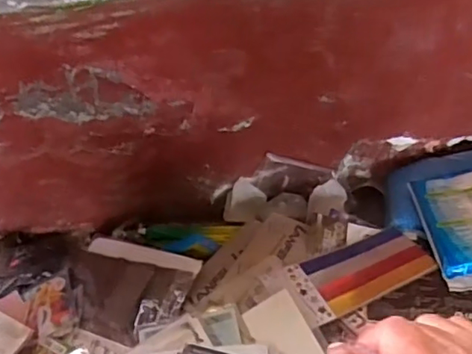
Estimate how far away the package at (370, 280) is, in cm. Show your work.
Endpoints: (294, 298), (423, 249)
True size: about 20.0 cm
Size in the image = sqrt((423 - 294)^2 + (298 - 249)^2) = 138 px
Focal length: about 560 px
Depth = focal length * true size / size in the image = 560 * 20.0 / 138 = 81.2 cm
